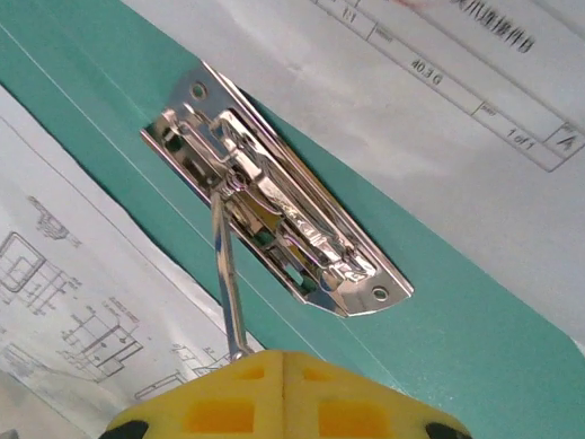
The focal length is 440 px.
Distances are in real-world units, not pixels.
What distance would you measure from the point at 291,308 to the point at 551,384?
0.09m

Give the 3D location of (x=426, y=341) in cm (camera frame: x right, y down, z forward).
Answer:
(4.7, 4.3, 15.7)

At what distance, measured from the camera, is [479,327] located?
0.481ft

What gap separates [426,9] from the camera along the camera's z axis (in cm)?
10.3

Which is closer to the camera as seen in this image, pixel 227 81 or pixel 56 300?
pixel 227 81

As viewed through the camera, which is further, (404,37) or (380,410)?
(404,37)

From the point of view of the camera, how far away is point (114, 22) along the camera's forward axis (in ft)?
0.43

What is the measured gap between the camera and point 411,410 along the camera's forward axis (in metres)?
0.07

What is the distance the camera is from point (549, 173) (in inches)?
4.46

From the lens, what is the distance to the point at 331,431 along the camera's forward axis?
0.237 ft

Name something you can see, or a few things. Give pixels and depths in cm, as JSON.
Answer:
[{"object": "metal clip", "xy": [283, 225], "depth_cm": 15.0}]

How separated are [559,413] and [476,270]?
0.07 m

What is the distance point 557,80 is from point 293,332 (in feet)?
0.41

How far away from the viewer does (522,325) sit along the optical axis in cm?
14.0

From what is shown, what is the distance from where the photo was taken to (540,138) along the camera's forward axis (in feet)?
0.36

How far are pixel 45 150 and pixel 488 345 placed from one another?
0.584 feet

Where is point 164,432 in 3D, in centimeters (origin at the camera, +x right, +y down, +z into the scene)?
(-1.8, 3.0, 6.1)
